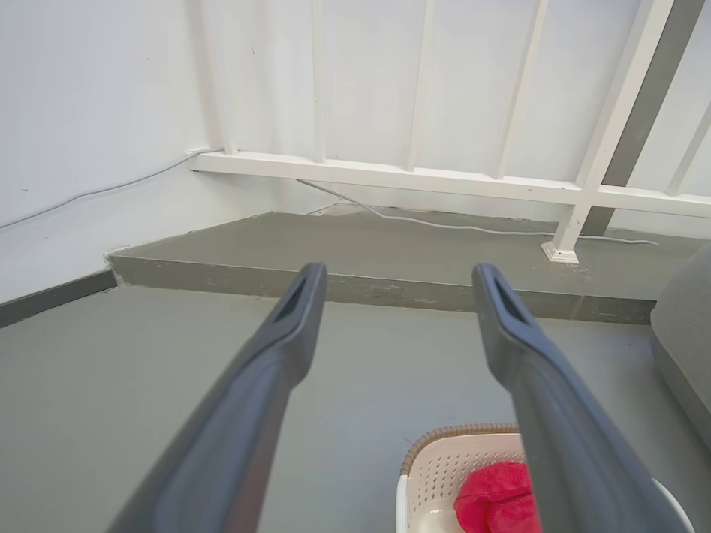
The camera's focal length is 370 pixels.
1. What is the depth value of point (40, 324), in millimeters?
Around 742 mm.
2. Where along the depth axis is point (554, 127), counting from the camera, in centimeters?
The depth is 91.6 cm.
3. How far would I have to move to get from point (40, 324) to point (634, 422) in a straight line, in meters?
It comes to 1.118 m.
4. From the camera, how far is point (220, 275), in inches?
It's roughly 31.7 in from the lens.
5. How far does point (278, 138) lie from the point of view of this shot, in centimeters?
89.6 cm, roughly.
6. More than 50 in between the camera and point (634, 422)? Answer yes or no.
no
